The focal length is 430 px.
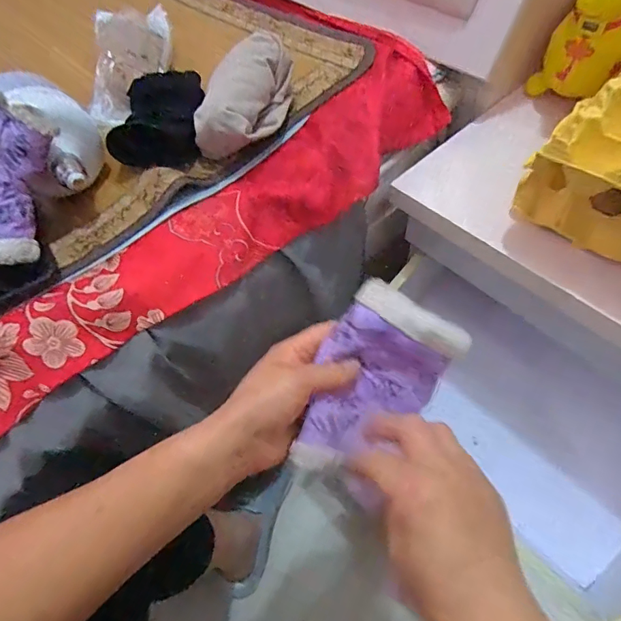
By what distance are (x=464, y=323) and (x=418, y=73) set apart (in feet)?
0.954

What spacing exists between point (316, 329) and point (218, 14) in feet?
1.796

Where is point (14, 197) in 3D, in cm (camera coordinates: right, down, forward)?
(-24.1, -9.2, 35.2)

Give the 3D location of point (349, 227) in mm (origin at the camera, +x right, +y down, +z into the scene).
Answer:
(43, -91, 472)

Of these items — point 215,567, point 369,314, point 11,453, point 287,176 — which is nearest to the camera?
point 369,314

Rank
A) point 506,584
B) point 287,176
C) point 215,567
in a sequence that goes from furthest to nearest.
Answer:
1. point 215,567
2. point 287,176
3. point 506,584

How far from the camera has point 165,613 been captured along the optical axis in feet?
1.802

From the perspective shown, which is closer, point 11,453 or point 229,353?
point 11,453

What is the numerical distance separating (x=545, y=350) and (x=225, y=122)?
1.388ft

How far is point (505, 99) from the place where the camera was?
52.2 centimetres

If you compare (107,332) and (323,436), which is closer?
(323,436)

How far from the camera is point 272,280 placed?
439 mm

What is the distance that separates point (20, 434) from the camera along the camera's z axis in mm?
342

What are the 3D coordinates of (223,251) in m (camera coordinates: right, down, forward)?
(-0.081, -0.054, 0.399)

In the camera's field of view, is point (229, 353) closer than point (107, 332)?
No

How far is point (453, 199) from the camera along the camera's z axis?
1.430 feet

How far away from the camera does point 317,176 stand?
426 mm

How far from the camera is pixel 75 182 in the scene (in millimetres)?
382

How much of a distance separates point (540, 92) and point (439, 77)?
129 millimetres

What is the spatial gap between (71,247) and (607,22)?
21.59 inches

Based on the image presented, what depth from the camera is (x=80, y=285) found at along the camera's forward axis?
0.372 meters

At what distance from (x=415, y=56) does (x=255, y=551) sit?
0.700m

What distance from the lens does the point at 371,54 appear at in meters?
0.499
